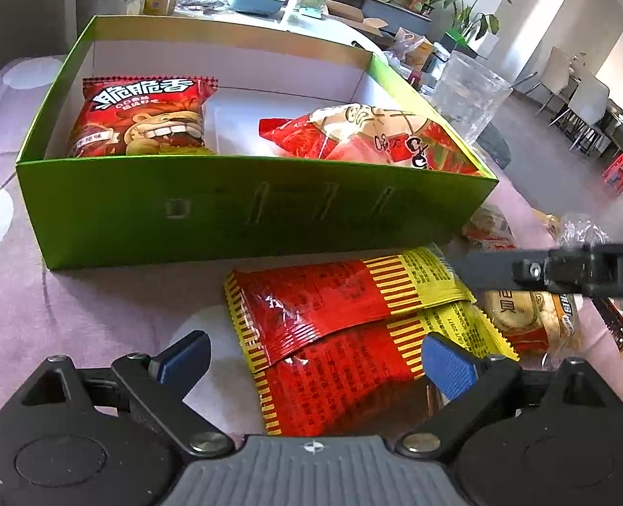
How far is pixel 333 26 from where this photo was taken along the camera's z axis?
3.225 feet

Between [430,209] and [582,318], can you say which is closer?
[430,209]

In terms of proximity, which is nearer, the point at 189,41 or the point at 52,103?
the point at 52,103

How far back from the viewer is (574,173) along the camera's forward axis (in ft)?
9.078

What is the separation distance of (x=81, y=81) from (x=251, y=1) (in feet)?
2.678

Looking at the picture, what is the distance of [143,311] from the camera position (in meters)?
0.157

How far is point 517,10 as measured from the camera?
8.941 ft

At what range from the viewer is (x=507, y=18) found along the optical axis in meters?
2.783

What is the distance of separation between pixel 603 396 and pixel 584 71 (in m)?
5.044

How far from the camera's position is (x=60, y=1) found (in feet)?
0.915

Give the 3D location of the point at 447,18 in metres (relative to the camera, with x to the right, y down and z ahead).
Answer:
(1.099, -1.904, 2.369)

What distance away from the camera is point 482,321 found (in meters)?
0.173

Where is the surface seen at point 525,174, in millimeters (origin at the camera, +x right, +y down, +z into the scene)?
(1440, -530, 2120)

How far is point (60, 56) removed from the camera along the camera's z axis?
0.272m

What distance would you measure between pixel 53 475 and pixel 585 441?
9.8 centimetres

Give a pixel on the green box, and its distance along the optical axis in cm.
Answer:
(241,213), 16.6 cm

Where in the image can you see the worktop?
(72,315)

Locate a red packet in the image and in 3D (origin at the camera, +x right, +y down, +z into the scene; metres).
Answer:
(144, 118), at (-0.080, -0.065, 0.154)

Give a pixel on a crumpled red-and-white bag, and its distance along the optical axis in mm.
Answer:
(377, 135), 208 mm

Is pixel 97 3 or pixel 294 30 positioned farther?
pixel 294 30

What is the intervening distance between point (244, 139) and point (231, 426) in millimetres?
200
